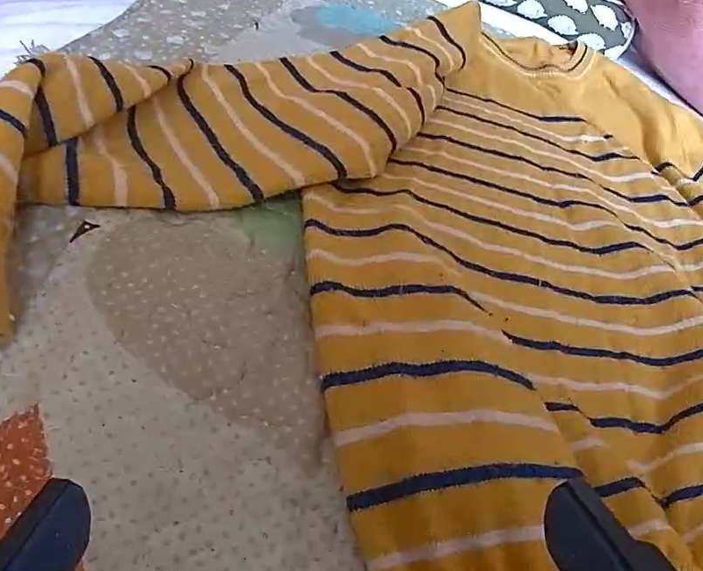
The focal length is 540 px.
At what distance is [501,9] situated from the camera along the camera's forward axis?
0.638 m

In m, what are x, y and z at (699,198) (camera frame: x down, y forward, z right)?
(-0.075, 0.370, 0.283)

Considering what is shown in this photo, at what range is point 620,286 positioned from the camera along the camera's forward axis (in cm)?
27.1

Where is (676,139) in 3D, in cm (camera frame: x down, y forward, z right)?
(-14.6, 44.2, 31.4)

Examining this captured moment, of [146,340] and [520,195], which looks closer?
[146,340]

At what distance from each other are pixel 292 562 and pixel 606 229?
0.841ft

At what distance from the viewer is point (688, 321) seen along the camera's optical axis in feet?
0.818

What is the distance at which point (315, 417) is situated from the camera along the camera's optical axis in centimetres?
17.9

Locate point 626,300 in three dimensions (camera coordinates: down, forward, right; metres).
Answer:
(0.006, 0.264, 0.148)

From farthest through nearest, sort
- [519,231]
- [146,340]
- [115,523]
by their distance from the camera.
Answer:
[519,231] > [146,340] > [115,523]

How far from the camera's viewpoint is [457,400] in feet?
0.565

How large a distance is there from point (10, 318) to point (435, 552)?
0.158m

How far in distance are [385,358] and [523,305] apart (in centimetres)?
9.4

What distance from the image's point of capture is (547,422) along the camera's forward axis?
0.596 feet

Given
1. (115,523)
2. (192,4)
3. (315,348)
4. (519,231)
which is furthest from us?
(192,4)

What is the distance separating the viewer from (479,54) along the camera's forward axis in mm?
427

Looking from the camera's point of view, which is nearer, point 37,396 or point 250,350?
point 37,396

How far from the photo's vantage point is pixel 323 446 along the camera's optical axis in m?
0.174

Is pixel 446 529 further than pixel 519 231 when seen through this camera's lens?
No

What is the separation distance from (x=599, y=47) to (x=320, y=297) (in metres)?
0.683

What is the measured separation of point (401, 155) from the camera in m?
0.309

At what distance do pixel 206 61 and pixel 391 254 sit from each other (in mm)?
212

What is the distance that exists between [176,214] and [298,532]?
14.6 cm
